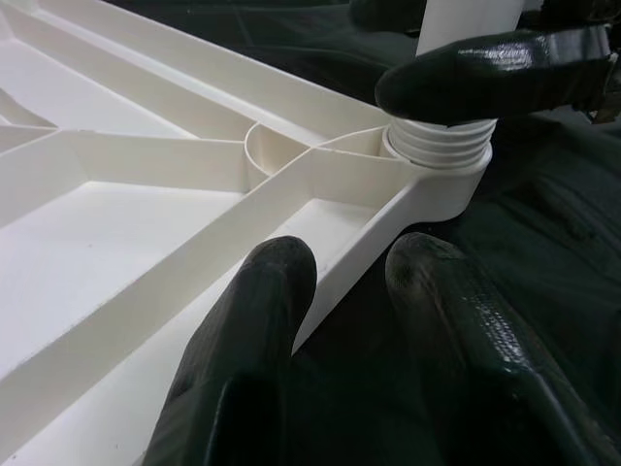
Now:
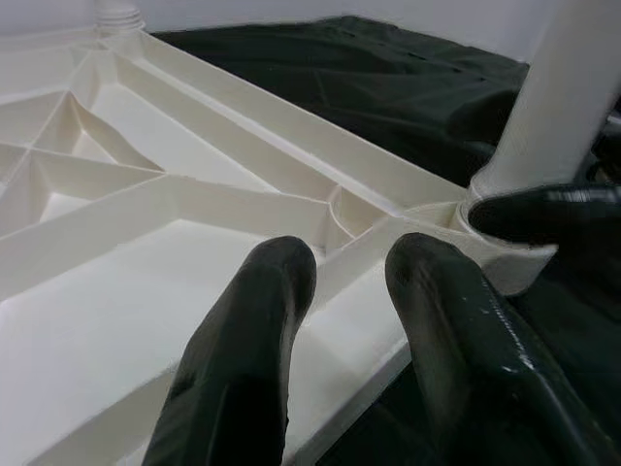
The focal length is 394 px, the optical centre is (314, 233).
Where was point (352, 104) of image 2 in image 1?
[278, 41]
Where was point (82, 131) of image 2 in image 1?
out of view
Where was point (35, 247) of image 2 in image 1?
out of view
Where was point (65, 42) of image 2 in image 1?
out of view
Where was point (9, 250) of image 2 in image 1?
out of view
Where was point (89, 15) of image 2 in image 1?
out of view
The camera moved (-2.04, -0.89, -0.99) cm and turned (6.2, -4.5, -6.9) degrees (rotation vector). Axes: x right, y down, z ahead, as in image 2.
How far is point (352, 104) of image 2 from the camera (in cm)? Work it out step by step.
Same point in image 1: (278, 41)
Lens distortion: small
With the camera's turn undone = (278, 41) rotated by (-6.2, 4.5, 6.9) degrees = (330, 91)
Shift in x = 330 - 352 = -22 px
Pixels from centre = 330 - 314 = 16 px
Depth = (focal length · move right - pixels from centre · move ahead) / shift = (394 · (-2.04) - 16 · (-0.99)) / (-22) = (-803.76 - (-15.84)) / (-22) = -787.92 / (-22) = 35.8 cm
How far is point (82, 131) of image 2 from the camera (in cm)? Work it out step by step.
Same point in image 1: out of view, so can't triangulate
Depth ≈ 25.8 cm
